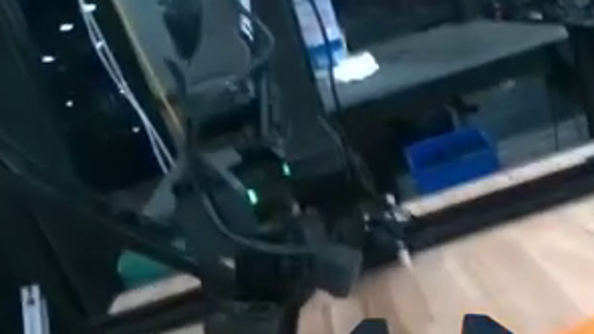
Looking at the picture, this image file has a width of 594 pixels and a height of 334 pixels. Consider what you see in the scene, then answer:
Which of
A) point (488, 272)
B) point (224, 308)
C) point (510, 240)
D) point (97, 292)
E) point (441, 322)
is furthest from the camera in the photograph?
point (97, 292)

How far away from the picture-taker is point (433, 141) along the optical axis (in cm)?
340.6

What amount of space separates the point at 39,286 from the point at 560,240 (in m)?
0.592

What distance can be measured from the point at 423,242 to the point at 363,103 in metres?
0.361

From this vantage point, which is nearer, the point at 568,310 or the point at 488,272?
the point at 568,310

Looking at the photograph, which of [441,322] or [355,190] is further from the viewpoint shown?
[355,190]

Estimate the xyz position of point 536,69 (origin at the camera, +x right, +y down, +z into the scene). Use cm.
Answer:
(40.5, -16.4, 108.3)

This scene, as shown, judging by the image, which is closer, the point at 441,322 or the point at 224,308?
the point at 224,308

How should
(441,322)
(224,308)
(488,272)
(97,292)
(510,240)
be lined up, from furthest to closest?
(97,292), (510,240), (488,272), (441,322), (224,308)

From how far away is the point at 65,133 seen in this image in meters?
3.661

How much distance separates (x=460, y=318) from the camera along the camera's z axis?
0.592 metres

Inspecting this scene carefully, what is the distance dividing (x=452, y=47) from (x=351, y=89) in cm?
25.2

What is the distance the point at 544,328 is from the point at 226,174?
0.297m

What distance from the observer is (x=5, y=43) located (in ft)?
10.484

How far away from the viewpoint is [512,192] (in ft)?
2.671

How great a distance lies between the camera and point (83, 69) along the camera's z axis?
3.604m

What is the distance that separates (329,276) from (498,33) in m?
0.903

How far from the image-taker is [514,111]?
3616 millimetres

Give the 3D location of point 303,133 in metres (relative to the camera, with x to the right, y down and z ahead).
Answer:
(0.008, -0.034, 0.702)

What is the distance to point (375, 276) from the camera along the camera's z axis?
749mm

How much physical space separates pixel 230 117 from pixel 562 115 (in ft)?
11.229

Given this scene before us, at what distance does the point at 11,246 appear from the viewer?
0.764 meters

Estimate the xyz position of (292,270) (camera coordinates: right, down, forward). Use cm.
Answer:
(-0.2, 8.8, 54.9)
